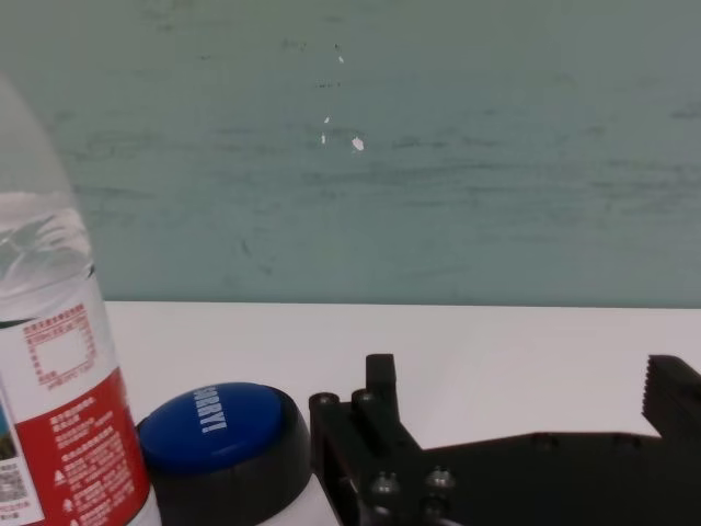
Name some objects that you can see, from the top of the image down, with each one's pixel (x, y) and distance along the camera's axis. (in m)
blue and black button: [236, 454], 0.278 m
clear plastic water bottle: [70, 455], 0.216 m

